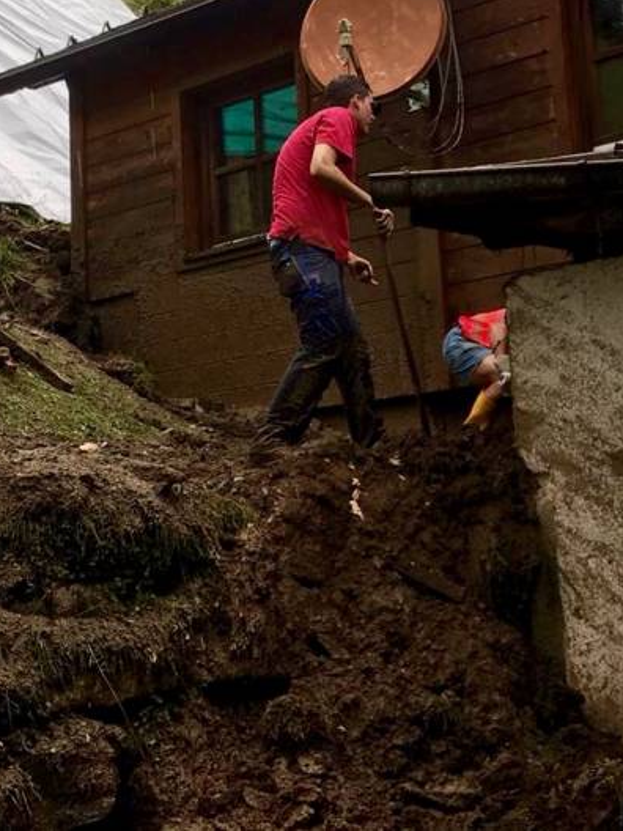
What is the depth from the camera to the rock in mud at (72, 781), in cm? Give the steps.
Opposite edges: (72, 717), (72, 830)
True size across the line of sight ≈ 34.2 cm
Apparent size = 830 - 717 = 113 px
Focal length ≈ 1480 px
Distance from the camera = focal length × true size / apparent size = 1480 × 34.2 / 113 = 447.9 cm
